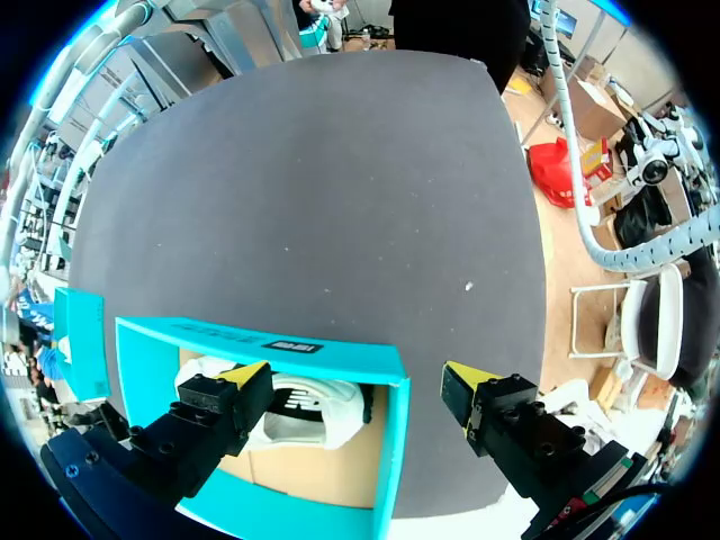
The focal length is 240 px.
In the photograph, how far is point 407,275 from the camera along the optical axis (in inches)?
11.97

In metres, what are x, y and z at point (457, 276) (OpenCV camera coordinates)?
(0.132, 0.001, 0.297)

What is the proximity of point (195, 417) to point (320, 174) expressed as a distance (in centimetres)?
34.8

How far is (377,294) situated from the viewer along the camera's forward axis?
304 millimetres

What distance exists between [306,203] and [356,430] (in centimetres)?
29.9

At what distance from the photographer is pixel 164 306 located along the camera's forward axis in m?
0.34

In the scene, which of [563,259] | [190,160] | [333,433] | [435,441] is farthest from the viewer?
[563,259]

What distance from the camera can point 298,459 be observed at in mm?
273

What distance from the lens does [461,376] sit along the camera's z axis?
8.5 cm

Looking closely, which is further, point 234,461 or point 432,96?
point 432,96

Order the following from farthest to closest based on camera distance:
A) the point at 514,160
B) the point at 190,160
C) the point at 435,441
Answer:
the point at 190,160
the point at 514,160
the point at 435,441

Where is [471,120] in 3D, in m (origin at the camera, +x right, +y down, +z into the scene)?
(0.207, -0.281, 0.329)

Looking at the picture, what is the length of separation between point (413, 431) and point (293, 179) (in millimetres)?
413

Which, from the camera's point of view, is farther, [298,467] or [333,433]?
[298,467]

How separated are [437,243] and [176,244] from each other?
0.45 meters

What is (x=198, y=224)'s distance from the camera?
0.35 metres

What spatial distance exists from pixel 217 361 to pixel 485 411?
305 mm

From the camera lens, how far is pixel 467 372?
0.286 feet

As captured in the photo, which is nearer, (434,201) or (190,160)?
(434,201)

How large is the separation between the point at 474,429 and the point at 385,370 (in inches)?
4.19

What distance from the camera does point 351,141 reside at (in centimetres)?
34.2

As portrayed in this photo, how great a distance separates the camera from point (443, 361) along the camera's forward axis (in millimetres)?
283

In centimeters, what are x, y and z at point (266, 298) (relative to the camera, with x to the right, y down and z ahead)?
(-13.0, 3.3, 31.8)
